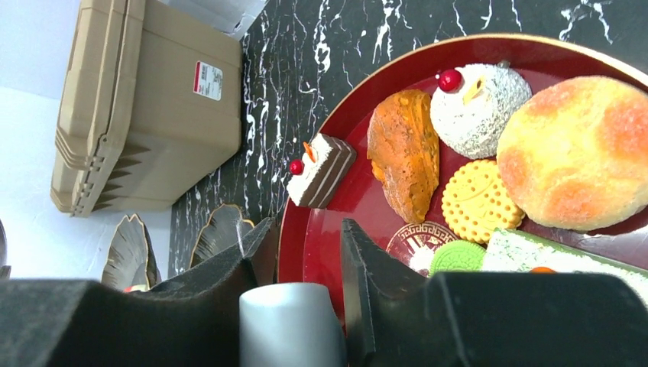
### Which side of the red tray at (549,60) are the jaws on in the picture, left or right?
left

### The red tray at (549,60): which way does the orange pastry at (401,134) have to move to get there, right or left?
right

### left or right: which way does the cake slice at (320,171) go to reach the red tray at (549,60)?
right

